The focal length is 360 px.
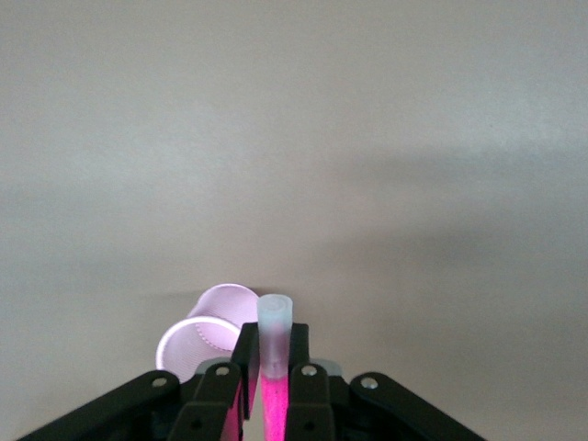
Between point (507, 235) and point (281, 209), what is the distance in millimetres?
242

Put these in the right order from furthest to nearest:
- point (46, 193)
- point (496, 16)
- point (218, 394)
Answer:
point (46, 193)
point (496, 16)
point (218, 394)

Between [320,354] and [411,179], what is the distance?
0.720 feet

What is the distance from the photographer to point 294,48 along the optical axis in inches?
13.88

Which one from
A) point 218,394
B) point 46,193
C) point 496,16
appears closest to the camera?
point 218,394

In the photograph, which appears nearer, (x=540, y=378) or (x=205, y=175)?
(x=205, y=175)

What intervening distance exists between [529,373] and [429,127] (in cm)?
30.3

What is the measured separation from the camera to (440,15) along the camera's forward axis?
13.46 inches

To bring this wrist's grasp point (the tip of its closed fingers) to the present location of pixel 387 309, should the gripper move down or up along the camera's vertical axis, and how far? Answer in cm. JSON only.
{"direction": "down", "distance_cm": 3.2}

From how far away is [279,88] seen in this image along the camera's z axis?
0.360 m

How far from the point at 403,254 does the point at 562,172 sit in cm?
18.2

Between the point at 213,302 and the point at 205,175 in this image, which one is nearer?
the point at 213,302

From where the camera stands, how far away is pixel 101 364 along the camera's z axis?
16.58 inches

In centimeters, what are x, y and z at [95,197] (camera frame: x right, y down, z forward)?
(-22.0, -2.9, 38.6)

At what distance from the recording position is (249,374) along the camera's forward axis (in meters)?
0.131

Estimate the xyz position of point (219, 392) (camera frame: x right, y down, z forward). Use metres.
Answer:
(-0.023, 0.050, 0.106)

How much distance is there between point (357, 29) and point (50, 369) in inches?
20.36

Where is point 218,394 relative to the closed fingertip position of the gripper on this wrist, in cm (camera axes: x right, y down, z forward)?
(-1.3, -1.2, -6.0)

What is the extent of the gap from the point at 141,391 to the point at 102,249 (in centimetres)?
33.9

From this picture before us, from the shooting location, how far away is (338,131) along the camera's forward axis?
1.197ft

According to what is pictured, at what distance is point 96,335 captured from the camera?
1.362ft

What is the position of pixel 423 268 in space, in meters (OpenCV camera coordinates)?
(0.137, 0.048, 0.386)

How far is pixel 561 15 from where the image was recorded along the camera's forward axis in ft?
1.110

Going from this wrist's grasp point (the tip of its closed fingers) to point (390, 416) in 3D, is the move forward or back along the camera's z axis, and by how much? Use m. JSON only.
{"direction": "back", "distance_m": 0.069}

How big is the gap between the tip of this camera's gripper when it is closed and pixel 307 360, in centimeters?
4.1

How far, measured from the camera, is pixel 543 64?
0.346 meters

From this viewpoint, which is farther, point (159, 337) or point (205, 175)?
point (159, 337)
